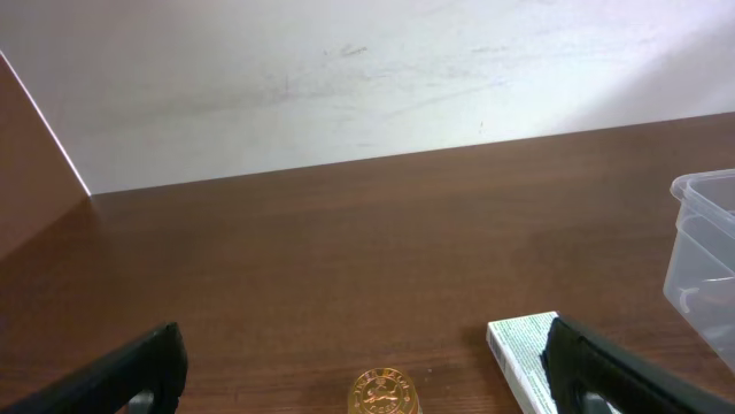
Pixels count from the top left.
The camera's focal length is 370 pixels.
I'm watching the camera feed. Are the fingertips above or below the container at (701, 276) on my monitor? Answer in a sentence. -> The fingertips appear below the container at (701, 276) in the image.
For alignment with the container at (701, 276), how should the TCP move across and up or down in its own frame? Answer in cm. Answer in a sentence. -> It's 22.9 cm to the right and 8.2 cm down in the gripper's frame.
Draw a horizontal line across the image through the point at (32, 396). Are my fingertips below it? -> No.
